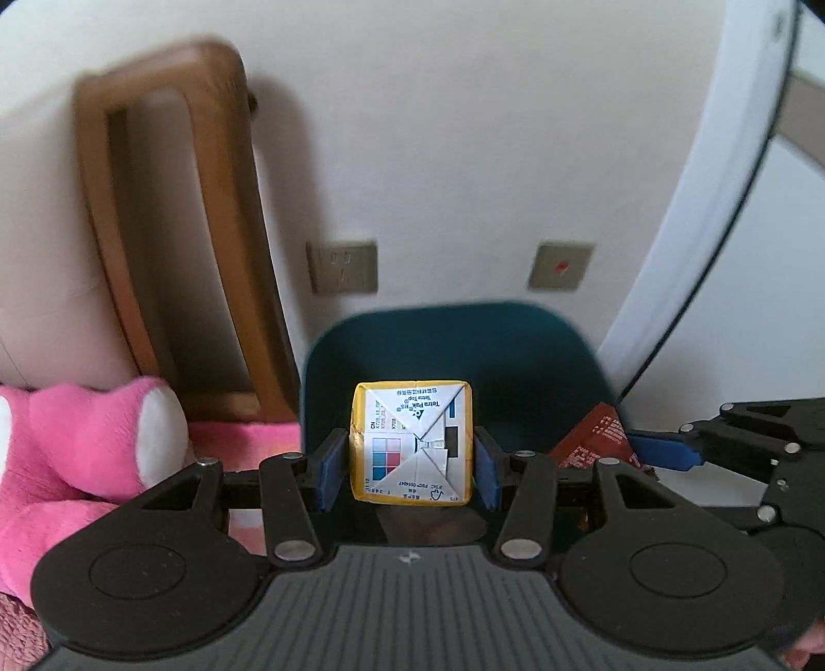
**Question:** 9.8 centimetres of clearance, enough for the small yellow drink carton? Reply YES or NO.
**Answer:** YES.

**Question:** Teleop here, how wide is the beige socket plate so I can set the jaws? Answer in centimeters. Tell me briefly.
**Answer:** Edge to edge, the beige socket plate spans 7.9 centimetres.

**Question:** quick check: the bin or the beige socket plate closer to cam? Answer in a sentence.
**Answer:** Depth-wise, of the bin and the beige socket plate, the nearer is the bin.

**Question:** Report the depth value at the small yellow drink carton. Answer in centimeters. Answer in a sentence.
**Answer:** The depth of the small yellow drink carton is 12.1 centimetres.

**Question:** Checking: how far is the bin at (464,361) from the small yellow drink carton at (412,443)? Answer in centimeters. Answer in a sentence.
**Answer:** Going straight from the bin to the small yellow drink carton covers 21.3 centimetres.

